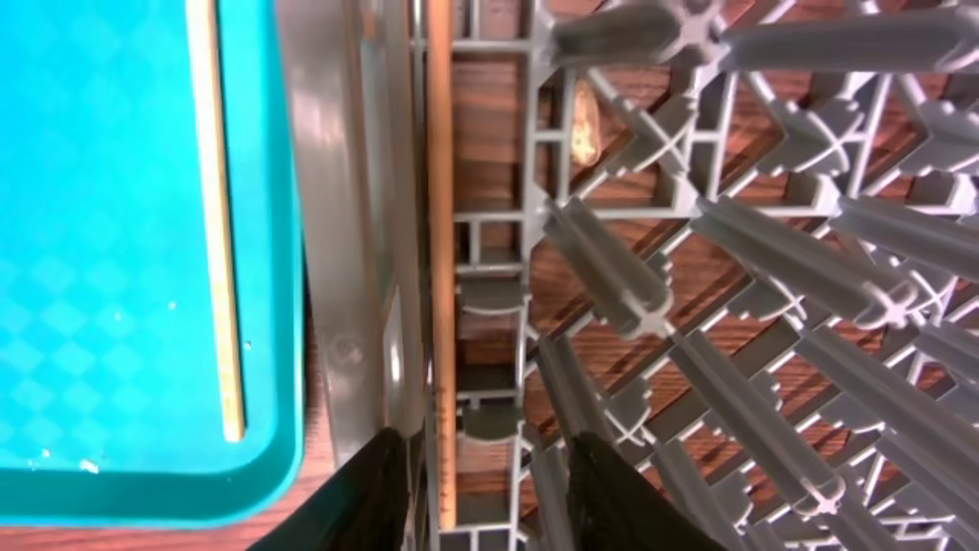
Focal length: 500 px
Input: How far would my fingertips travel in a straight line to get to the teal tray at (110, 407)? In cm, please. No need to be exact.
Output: The gap from the gripper tips to the teal tray is around 18 centimetres.
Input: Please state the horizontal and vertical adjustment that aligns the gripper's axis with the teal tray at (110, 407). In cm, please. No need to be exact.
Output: The alignment correction needed for the teal tray at (110, 407) in the gripper's frame is 15 centimetres left and 6 centimetres down.
